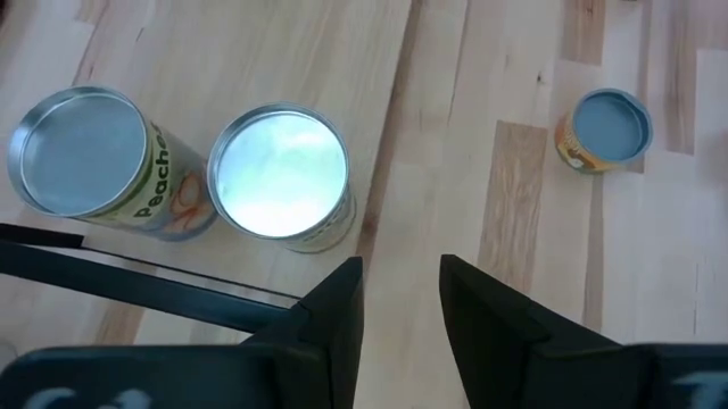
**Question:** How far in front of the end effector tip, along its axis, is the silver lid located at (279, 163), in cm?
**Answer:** 8.0 cm

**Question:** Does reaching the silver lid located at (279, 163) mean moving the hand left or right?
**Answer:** left

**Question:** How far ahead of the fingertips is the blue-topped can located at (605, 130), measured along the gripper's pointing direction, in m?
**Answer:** 0.212 m

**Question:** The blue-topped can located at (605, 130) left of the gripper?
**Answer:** no

